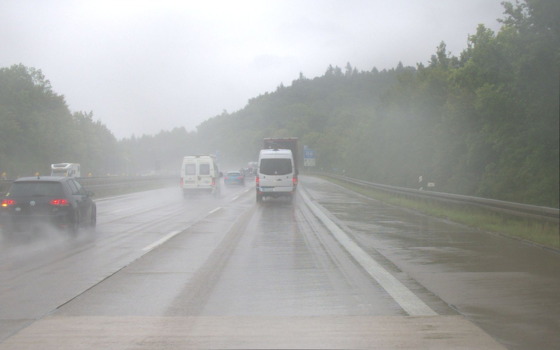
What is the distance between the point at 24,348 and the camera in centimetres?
836

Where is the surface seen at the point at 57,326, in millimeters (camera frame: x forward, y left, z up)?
(9627, 2121, -1488)

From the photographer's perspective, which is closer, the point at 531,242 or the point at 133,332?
the point at 133,332

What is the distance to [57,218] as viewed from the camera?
69.7ft

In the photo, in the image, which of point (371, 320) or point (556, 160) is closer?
point (371, 320)

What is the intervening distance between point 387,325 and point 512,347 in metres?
1.50

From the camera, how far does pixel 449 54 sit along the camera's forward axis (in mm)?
77613

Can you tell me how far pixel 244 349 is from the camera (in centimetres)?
838

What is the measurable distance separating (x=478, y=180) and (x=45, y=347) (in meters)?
42.2

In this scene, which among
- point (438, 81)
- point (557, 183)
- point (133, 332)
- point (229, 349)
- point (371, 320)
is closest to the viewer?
point (229, 349)

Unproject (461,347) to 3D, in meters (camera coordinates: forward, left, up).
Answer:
(8.36, -1.53, -1.46)

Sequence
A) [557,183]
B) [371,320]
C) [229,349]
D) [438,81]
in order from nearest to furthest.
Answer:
[229,349] < [371,320] < [557,183] < [438,81]

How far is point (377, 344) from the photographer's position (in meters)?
8.64

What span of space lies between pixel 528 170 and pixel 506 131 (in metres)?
2.78

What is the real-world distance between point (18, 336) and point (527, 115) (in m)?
35.8

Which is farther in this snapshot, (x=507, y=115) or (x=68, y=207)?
(x=507, y=115)

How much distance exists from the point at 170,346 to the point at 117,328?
3.13 feet

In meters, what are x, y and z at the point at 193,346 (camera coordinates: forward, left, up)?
(8.61, 0.73, -1.50)

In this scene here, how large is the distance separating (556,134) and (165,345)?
29.5 m

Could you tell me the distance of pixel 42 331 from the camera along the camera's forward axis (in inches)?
366

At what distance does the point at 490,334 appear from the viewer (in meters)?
9.31

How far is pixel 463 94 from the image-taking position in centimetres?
5722

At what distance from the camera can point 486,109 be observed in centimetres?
4389
